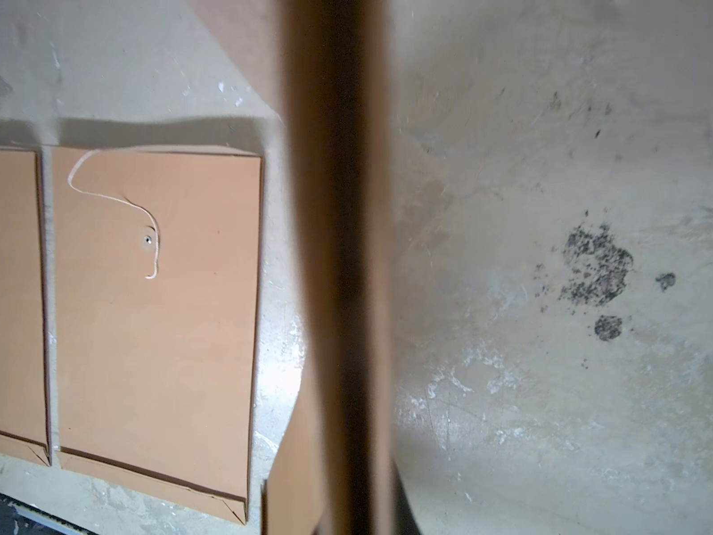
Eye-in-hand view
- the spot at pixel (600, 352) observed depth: 0.22 m
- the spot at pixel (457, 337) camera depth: 0.25 m
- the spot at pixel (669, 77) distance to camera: 0.20 m
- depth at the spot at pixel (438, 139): 0.24 m
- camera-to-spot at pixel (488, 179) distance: 0.23 m
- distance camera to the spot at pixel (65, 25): 0.31 m
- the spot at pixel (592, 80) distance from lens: 0.21 m
